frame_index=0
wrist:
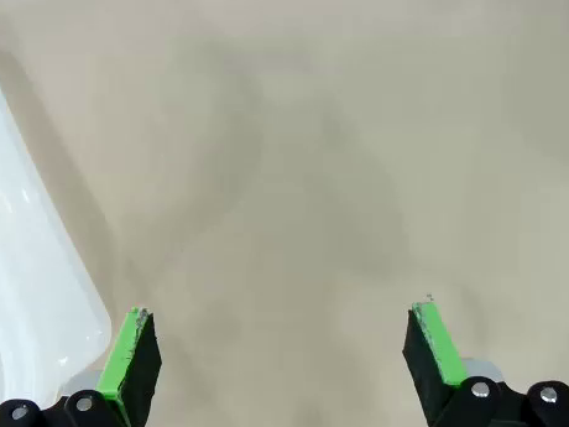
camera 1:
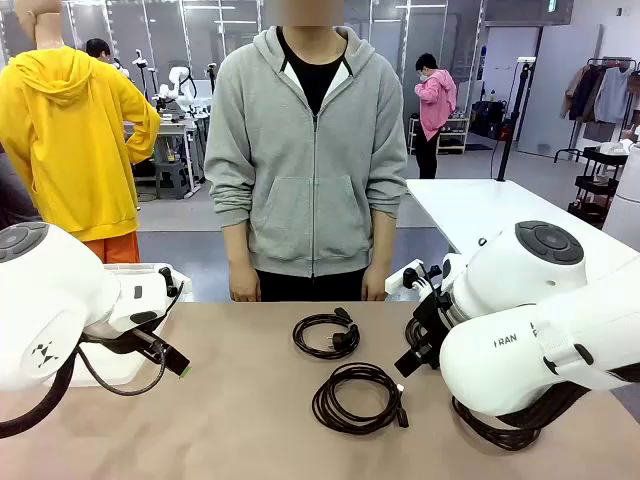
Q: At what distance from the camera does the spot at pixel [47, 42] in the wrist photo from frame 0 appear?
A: ~27.4 cm
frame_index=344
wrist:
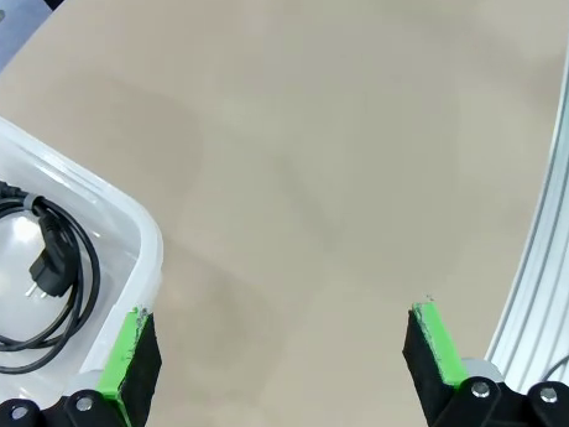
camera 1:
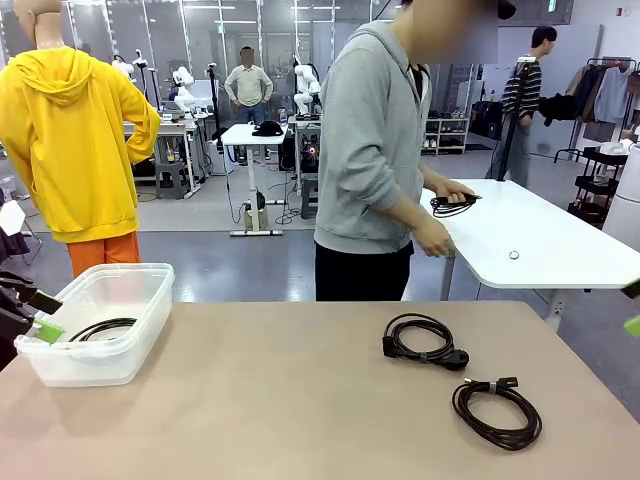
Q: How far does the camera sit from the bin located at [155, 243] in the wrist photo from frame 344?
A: ~27.2 cm
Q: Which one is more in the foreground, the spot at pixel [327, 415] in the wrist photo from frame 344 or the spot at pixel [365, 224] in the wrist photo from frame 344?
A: the spot at pixel [327, 415] in the wrist photo from frame 344
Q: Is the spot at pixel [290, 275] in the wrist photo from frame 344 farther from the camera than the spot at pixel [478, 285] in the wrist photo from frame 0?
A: yep
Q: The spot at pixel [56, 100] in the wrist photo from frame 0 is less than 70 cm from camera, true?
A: yep
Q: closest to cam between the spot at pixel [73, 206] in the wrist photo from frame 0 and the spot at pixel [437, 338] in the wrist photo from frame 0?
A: the spot at pixel [437, 338] in the wrist photo from frame 0
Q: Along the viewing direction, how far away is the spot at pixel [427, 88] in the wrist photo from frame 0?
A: ~24.2 cm
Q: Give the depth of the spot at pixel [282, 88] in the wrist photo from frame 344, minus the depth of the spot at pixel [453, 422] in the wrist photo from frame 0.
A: 35.2 cm
